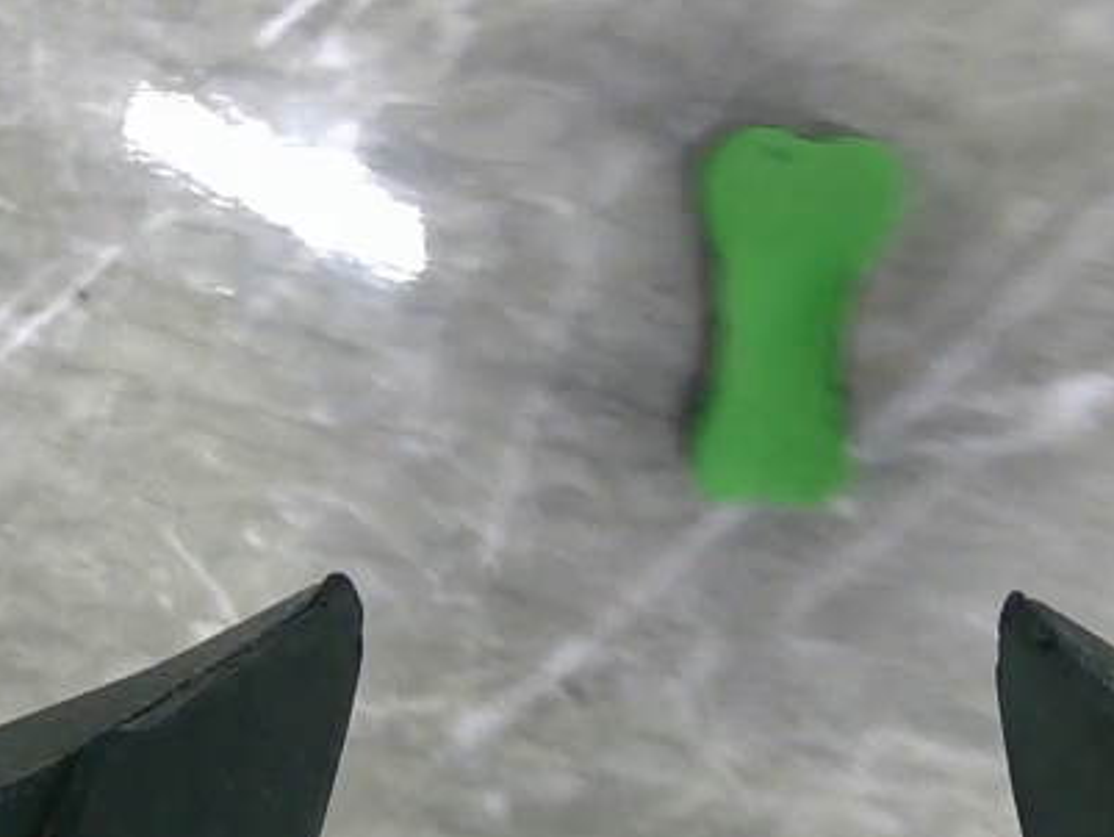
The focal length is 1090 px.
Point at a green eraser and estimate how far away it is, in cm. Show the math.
Location: (802, 209)
Endpoints: (791, 501), (802, 136)
Apparent span = √((802 - 791)² + (501 - 136)²) = 365 px
Real span ≈ 7.1 cm
Distance from the camera = focal length · real span / apparent span = 1090 · 7.1 / 365 = 21.2 cm
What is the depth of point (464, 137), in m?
0.204
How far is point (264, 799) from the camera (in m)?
0.119
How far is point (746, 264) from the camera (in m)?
0.200
